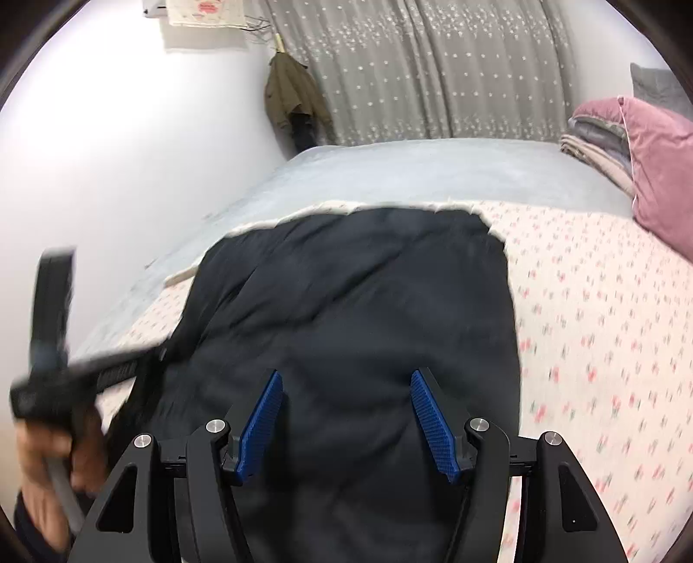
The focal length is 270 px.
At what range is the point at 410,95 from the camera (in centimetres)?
159.6

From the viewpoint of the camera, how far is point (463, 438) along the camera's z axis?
0.068 m

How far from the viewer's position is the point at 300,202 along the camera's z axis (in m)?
0.615

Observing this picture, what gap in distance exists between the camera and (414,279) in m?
0.161

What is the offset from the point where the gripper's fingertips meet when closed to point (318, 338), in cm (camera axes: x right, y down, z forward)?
(-1.7, -1.7, 1.7)

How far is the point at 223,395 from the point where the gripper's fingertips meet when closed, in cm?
7.8

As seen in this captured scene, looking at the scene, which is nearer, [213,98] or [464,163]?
[464,163]

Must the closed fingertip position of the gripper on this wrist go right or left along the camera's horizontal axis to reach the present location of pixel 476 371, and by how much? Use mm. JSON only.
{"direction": "right", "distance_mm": 64}

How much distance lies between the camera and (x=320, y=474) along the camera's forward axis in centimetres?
10.4

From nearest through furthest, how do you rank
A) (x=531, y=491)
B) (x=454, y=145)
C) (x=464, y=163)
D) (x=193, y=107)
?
(x=531, y=491) < (x=464, y=163) < (x=454, y=145) < (x=193, y=107)

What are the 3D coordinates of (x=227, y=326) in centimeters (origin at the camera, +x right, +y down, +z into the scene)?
(-8.3, 1.6, 17.0)

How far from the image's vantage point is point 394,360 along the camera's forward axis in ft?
0.417

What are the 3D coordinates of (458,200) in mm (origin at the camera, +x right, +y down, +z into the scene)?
(203, -188, 427)

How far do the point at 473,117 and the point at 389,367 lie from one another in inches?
90.32

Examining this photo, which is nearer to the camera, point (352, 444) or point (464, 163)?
point (352, 444)

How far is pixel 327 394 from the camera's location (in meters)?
0.124

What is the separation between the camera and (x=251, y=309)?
6.68 inches

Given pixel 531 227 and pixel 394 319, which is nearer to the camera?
pixel 394 319

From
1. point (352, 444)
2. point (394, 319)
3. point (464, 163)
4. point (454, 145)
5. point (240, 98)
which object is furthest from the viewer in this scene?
point (240, 98)

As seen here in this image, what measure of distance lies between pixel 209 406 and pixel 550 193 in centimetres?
63.2

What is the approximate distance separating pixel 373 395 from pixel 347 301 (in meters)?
0.061

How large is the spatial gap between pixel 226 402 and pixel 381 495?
9.8 centimetres

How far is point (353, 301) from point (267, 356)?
0.061 metres

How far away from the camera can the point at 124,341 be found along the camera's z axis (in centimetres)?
33.7

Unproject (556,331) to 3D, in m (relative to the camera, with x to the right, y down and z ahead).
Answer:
(0.192, 0.026, 0.188)

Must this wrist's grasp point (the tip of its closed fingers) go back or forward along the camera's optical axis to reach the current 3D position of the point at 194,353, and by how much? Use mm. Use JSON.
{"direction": "forward", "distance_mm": 45}

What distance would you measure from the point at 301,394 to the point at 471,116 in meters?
2.323
